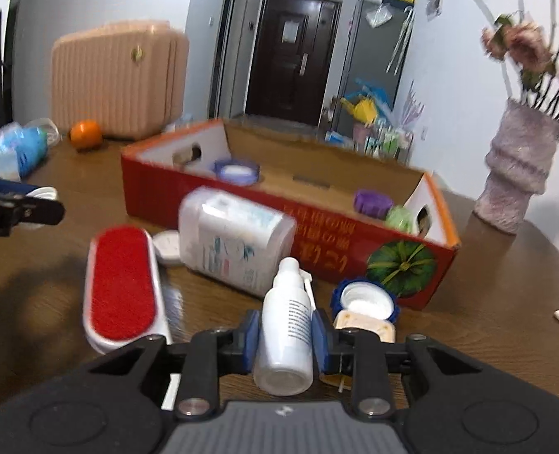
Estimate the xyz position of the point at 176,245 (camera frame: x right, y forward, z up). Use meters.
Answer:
(-0.094, 0.270, -0.016)

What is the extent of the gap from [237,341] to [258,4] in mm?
5108

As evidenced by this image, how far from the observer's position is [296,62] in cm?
425.5

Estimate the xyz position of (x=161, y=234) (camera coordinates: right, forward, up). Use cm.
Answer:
(-11.4, 28.1, -0.7)

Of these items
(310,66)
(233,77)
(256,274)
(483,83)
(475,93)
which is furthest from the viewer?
(310,66)

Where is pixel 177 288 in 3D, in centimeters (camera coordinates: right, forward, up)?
(-8.3, 23.7, -4.9)

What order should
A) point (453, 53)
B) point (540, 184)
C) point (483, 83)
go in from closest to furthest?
1. point (540, 184)
2. point (483, 83)
3. point (453, 53)

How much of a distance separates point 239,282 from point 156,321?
3.12 inches

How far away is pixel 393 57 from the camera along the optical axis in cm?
250.9

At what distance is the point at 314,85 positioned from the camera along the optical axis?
14.389ft

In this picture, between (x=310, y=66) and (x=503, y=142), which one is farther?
(x=310, y=66)

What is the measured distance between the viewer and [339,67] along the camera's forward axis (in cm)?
418.0

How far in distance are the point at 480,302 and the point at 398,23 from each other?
9.995 ft

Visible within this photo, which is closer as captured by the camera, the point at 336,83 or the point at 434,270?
the point at 434,270

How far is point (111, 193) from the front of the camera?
35.9cm

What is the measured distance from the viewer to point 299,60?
166.73 inches

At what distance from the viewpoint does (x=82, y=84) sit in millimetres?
490

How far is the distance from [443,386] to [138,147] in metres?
0.335

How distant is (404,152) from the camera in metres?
1.917

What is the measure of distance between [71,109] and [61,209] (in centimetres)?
50.6

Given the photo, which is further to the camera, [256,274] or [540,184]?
[540,184]

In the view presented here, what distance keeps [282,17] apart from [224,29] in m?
1.312

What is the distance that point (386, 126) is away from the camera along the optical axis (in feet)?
6.959
